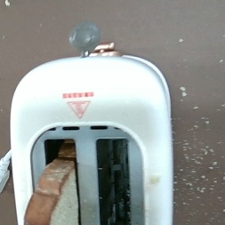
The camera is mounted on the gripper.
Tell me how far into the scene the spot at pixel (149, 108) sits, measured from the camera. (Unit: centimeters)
Around 25.6 centimeters.
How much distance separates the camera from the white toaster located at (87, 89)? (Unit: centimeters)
Around 25.5 centimeters.
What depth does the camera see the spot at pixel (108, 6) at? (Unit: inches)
Around 16.1 inches.
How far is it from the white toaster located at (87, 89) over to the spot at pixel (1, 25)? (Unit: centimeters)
Around 22.6 centimeters.
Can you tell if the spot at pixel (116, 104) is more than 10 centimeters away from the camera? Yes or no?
Yes.
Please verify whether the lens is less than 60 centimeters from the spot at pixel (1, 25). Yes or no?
Yes.
